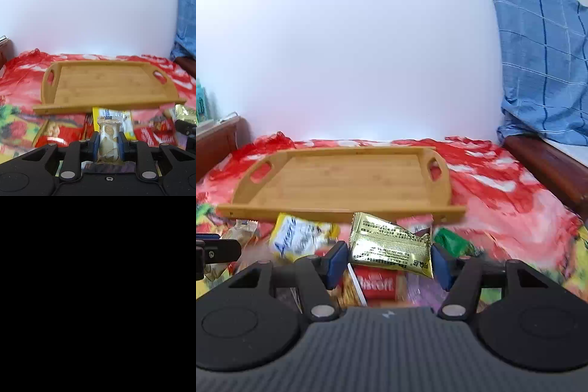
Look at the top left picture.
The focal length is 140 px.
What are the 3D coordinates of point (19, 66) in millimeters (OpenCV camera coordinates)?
(-356, -139, 538)

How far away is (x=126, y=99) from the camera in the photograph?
0.332m

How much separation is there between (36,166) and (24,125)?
9.49 inches

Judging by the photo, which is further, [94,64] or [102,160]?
[94,64]

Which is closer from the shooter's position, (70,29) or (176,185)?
(176,185)

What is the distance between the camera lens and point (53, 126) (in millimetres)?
227

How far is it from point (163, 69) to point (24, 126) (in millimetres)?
581

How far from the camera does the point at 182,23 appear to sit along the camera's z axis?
23.00 inches

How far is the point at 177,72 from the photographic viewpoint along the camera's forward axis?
570mm

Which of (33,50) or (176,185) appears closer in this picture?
(176,185)

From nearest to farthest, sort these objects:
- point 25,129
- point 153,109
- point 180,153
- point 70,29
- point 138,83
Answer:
point 180,153 → point 25,129 → point 153,109 → point 138,83 → point 70,29

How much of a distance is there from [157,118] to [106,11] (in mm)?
585

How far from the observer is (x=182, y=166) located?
57 millimetres

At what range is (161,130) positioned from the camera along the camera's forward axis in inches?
10.09

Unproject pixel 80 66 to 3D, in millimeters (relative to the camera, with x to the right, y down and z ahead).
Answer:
(-62, -110, 481)

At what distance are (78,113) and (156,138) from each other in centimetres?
16.9

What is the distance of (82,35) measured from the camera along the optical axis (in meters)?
0.665

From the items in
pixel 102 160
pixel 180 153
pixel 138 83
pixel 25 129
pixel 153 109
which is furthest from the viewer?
pixel 138 83

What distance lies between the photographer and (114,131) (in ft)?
0.485

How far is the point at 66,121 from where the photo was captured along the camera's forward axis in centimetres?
28.0

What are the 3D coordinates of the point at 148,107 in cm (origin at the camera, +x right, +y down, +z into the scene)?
(12.0, 2.1, 31.0)

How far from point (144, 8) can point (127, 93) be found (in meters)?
0.549

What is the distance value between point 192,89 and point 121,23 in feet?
1.562
